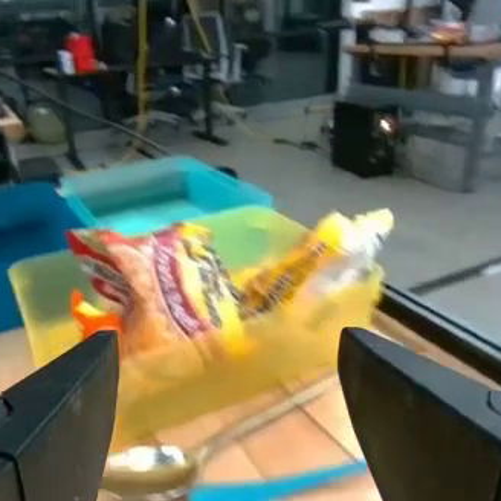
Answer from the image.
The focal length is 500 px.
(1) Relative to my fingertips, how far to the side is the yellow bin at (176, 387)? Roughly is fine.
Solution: Left by 0.02 m
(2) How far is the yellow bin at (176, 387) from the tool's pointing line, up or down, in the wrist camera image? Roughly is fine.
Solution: Down by 0.12 m
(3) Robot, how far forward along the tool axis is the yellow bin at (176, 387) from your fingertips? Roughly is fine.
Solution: 0.17 m
